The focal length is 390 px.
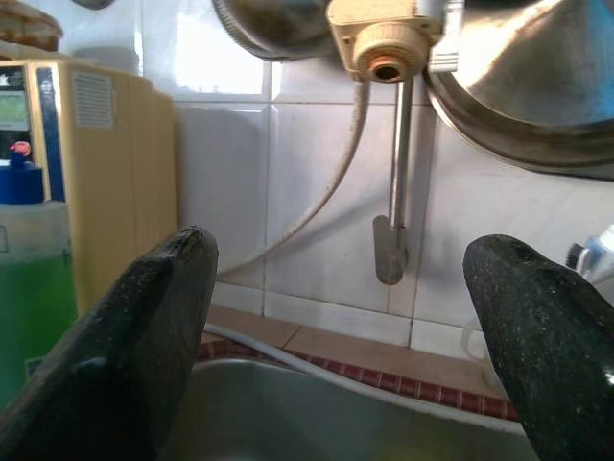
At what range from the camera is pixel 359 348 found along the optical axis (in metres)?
0.447

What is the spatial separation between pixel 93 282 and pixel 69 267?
68 mm

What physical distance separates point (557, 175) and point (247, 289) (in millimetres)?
374

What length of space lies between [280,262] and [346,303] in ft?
0.316

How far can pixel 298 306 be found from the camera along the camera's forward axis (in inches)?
19.34

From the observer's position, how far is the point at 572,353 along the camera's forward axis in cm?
6.2

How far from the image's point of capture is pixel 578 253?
30.1 cm

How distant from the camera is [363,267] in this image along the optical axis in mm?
454

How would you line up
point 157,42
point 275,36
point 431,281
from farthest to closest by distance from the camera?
point 157,42, point 431,281, point 275,36

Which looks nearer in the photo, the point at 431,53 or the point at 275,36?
the point at 431,53

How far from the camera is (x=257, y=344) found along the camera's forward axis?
431 millimetres

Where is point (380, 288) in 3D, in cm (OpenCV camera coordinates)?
(8.6, 7.4, 45.1)

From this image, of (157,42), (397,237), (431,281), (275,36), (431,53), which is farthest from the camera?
(157,42)

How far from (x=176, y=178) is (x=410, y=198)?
0.306 metres

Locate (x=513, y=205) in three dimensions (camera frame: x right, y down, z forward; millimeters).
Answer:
(209, -21, 388)

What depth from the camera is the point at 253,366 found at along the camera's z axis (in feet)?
1.388

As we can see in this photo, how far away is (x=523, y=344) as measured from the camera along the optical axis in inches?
2.98

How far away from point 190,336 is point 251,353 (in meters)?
0.374

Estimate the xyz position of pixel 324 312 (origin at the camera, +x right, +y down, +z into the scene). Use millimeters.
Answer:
(22, 108, 480)

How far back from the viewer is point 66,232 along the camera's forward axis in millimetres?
299

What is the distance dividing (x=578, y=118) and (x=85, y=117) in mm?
411

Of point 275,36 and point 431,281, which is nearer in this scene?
point 275,36

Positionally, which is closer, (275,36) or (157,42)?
(275,36)
